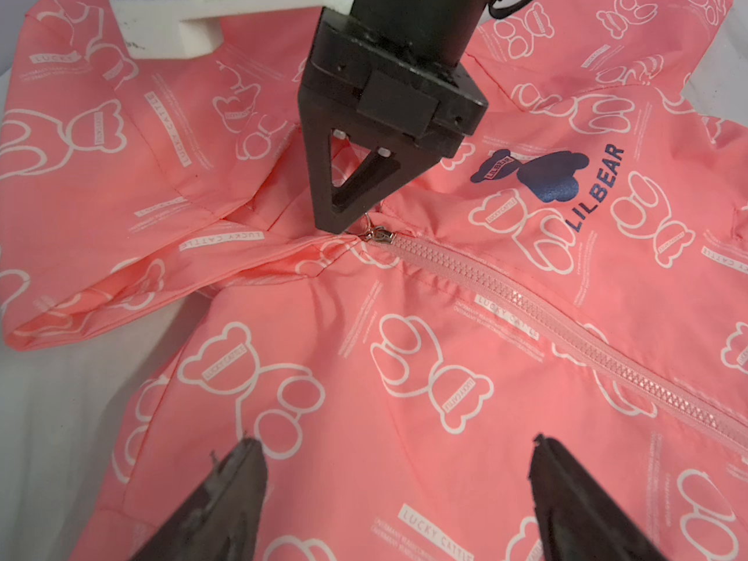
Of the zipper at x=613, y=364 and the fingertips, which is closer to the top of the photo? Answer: the zipper at x=613, y=364
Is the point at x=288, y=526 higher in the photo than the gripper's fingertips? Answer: no
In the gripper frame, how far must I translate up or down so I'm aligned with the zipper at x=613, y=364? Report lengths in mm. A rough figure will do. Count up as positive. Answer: -72
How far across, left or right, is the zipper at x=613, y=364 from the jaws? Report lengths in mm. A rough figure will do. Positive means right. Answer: +117
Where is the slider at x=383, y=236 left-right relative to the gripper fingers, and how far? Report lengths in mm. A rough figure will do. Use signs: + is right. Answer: -14
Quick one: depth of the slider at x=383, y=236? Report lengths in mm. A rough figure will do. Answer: 226
